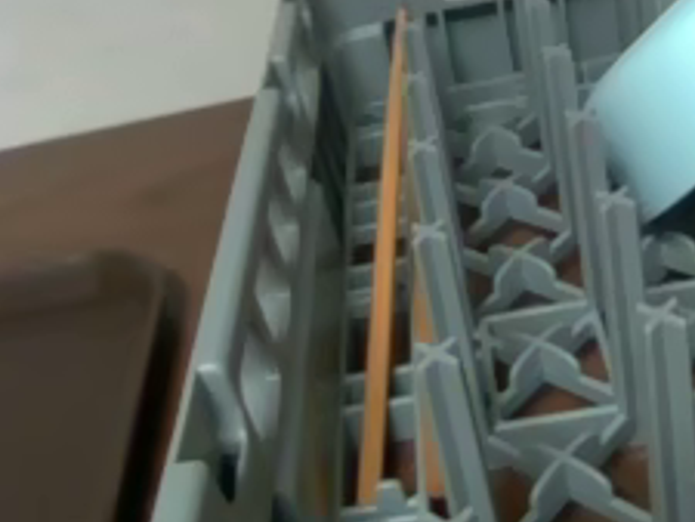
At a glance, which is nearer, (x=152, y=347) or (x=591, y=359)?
(x=591, y=359)

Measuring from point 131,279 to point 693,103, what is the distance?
267 millimetres

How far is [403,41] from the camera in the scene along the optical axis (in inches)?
16.78

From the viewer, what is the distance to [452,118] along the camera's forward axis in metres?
0.509

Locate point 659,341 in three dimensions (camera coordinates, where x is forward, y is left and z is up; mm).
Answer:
(233, -74, -19)

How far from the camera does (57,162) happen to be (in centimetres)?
59.9

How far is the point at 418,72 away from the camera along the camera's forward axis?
16.43 inches

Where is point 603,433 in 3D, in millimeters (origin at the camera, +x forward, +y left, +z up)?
(307, -79, -53)

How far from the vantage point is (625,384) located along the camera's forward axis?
1.016 feet

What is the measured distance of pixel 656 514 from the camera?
262 mm

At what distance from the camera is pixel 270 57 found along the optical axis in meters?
0.398

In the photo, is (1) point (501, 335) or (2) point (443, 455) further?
(1) point (501, 335)

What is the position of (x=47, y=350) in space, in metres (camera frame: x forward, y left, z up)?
(0.434, 0.126, -0.037)

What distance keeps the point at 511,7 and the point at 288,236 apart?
23.0 cm

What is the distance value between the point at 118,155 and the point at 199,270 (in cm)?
15.3

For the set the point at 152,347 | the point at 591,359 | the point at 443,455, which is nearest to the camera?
the point at 443,455

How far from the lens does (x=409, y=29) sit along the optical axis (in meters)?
0.424

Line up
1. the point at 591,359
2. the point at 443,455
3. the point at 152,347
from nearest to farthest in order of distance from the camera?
the point at 443,455 < the point at 591,359 < the point at 152,347

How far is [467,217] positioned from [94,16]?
0.283m

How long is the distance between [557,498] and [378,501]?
2.08 inches

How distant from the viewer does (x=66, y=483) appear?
363mm

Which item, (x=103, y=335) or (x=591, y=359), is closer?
(x=591, y=359)

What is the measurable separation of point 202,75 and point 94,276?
18.7cm
